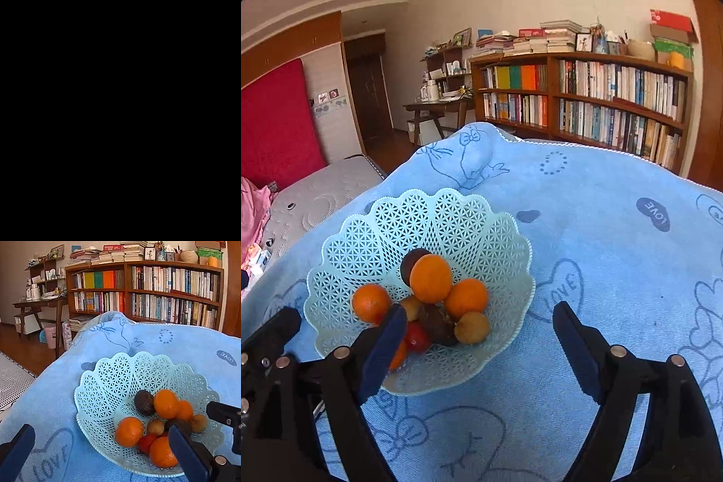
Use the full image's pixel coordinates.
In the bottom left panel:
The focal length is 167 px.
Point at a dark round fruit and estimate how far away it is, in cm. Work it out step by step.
Location: (144, 402)
Edges: (142, 390), (145, 416)
Span in the image = √((145 − 142)² + (416 − 390)²) = 26 px
Actual span ≈ 3.9 cm
Distance = focal length × actual span ÷ span in the image = 167 × 3.9 ÷ 26 = 25.0 cm
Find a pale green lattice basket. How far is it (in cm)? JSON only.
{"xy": [115, 380], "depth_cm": 27.9}
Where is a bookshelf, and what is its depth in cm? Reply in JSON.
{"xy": [156, 291], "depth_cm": 118.0}
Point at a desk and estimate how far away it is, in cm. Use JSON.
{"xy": [41, 303], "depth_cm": 183.1}
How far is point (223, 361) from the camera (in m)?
0.370
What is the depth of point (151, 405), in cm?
22.9
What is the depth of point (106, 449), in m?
0.175
